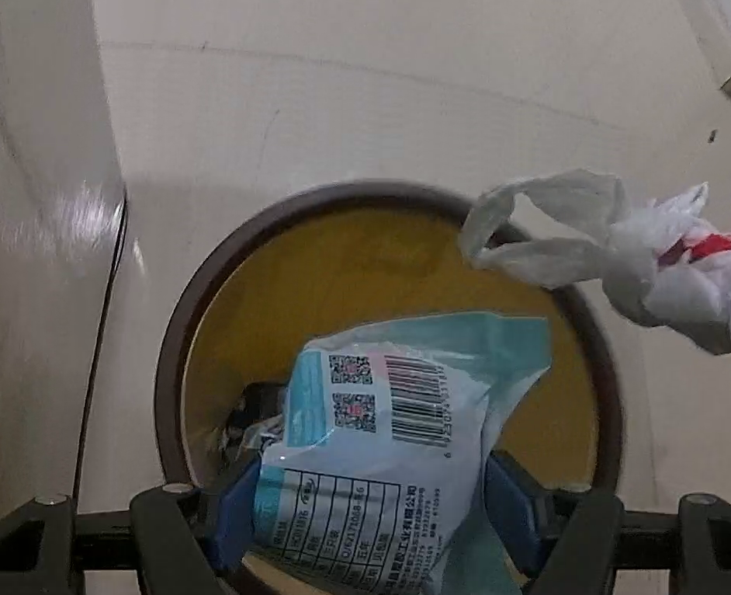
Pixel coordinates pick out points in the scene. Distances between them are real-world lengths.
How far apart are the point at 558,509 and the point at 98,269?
447mm

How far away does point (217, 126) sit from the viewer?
25.29 inches

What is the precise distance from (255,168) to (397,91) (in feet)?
0.744

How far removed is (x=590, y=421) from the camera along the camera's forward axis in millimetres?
321

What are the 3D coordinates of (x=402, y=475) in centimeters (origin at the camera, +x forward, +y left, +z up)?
(13.1, -0.9, -4.2)

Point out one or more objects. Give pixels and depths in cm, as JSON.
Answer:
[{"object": "round bin", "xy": [599, 383], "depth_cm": 32.0}, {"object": "pale blue snack packet", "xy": [394, 429], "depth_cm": 13.6}]

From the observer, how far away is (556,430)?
14.05 inches

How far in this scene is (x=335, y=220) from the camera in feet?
1.083

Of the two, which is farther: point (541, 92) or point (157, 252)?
point (541, 92)

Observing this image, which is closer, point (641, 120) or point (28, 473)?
point (28, 473)

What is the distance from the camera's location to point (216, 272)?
28.6cm

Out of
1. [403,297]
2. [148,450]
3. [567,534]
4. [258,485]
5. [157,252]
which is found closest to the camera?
[567,534]

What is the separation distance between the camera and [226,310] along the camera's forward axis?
0.319m

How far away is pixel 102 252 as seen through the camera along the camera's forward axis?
18.36 inches

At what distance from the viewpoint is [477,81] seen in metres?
0.769

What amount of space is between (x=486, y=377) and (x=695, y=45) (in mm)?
1226

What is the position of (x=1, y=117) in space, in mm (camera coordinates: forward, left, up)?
(207, 158, 80)

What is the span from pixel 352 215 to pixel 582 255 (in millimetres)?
154
